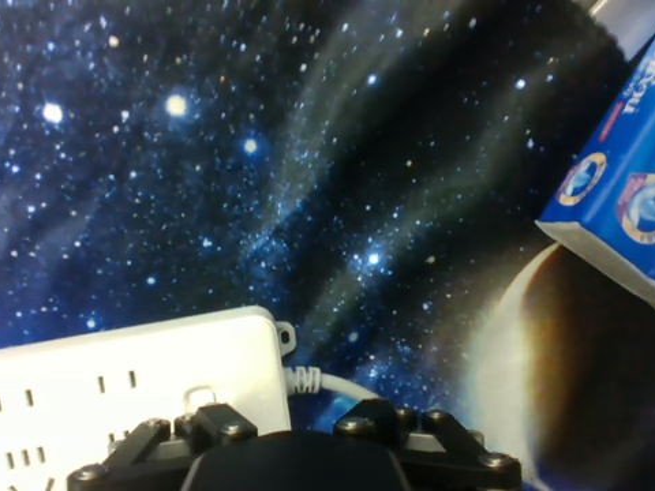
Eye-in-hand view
(1) What's the z-distance of the point at (536,203) from the camera?
Solution: 297mm
(2) How far off is the point at (302,209) from the point at (12,79)?
Solution: 134mm
(3) Give the depth of the point at (302,209) relative to the camera.
Solution: 279mm
(4) Taking depth into account, what's the distance between the point at (535,139) and the point at (322,360)?
Solution: 144mm
(5) Tell me the distance between the point at (536,203) and the point at (640,259).
Solution: 51mm
(6) What's the depth of the point at (322,360) in this frame?
Solution: 290mm
(7) Is the point at (640,259) less than 410mm away from where the picture was taken? Reply YES or NO.
Solution: YES
(8) Can you tell how far the point at (535,139) is from the camera?
Solution: 293mm
